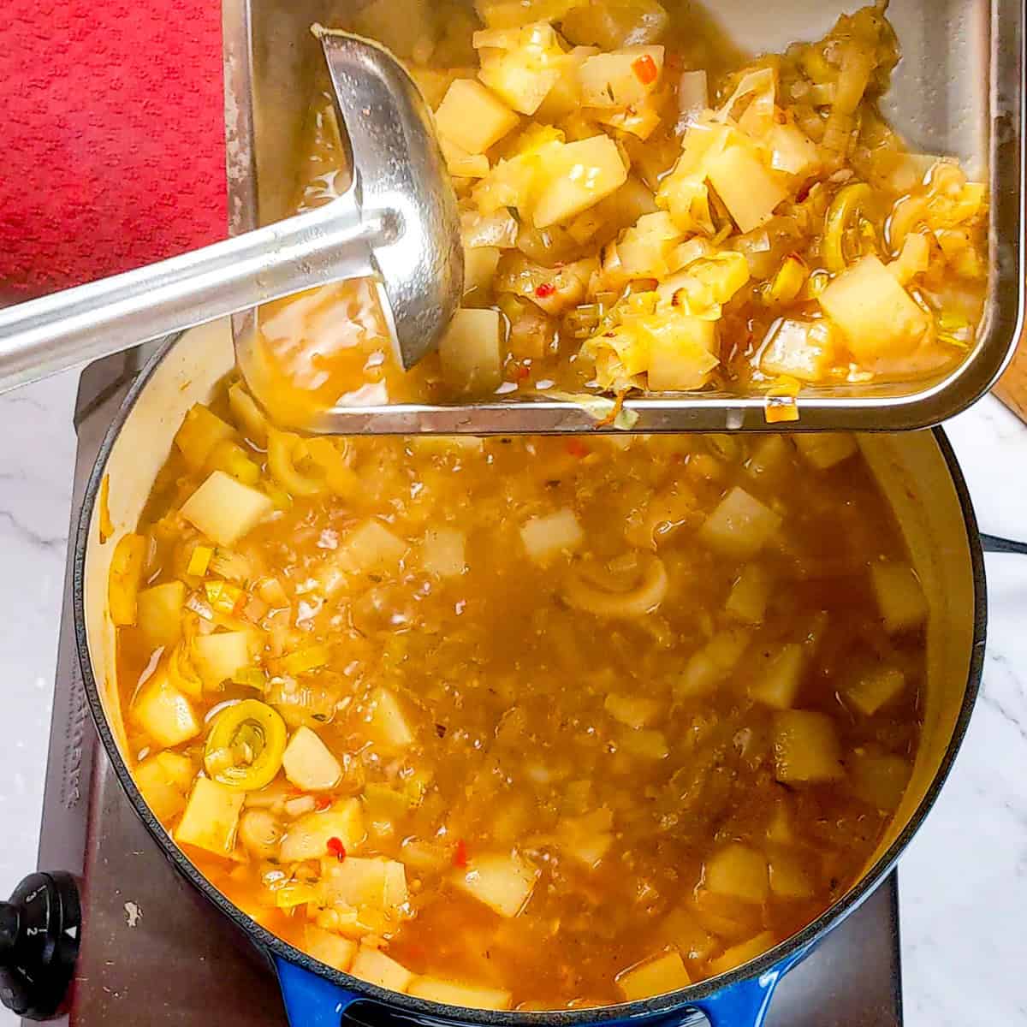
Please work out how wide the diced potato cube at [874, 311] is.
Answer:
Approximately 2.0cm.
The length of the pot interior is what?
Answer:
Approximately 26.4cm.
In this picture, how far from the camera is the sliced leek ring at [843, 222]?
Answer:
Approximately 51.3cm.
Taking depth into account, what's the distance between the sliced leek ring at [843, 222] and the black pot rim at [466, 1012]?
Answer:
Approximately 22.6cm.
